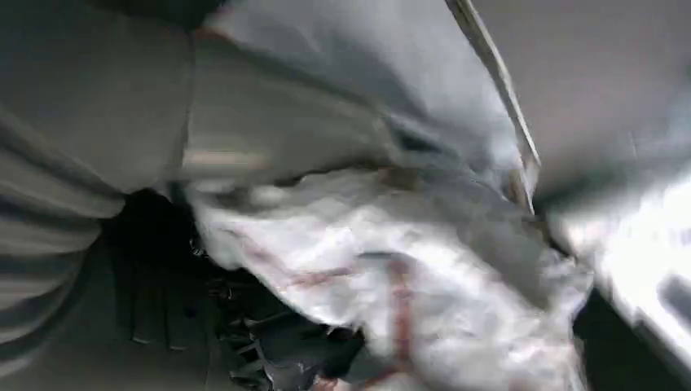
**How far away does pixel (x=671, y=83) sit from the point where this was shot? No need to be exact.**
It's 0.20 m away.

